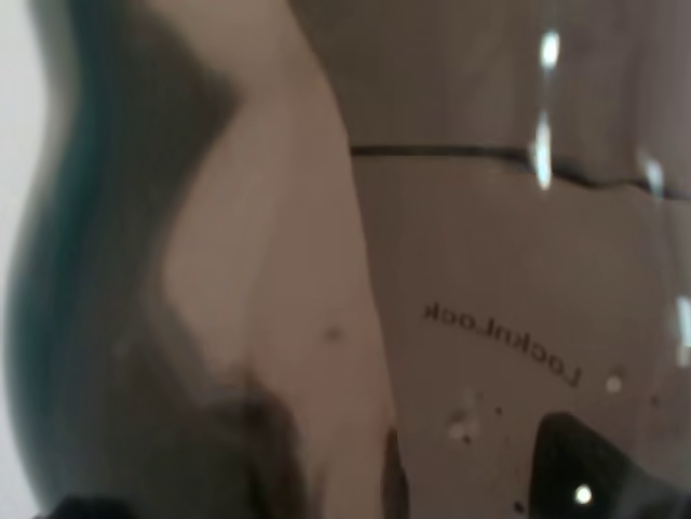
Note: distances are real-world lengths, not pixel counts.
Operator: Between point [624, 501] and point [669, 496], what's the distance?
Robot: ~0.007 meters
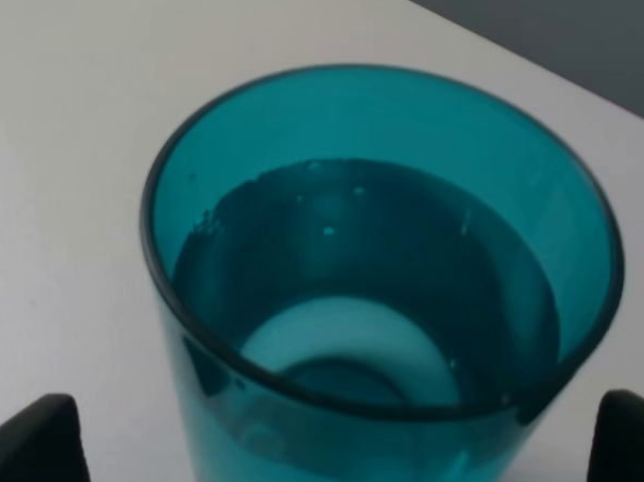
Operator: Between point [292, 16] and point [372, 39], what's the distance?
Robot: ~0.043 meters
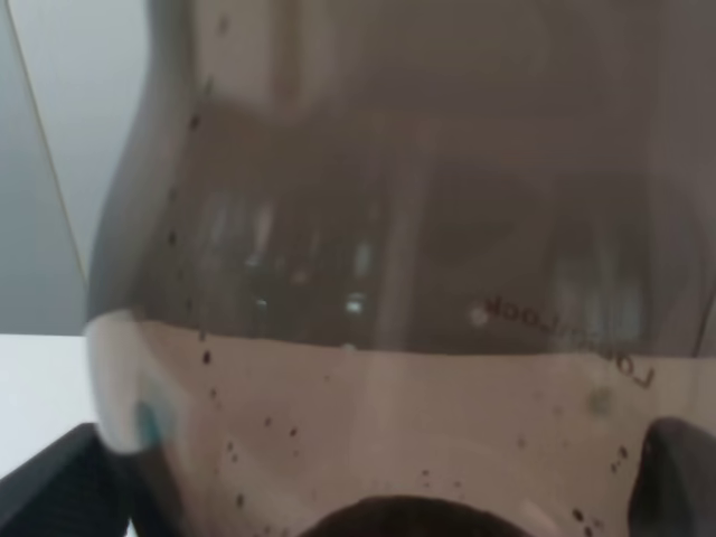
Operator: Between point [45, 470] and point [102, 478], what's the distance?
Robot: ~0.020 meters
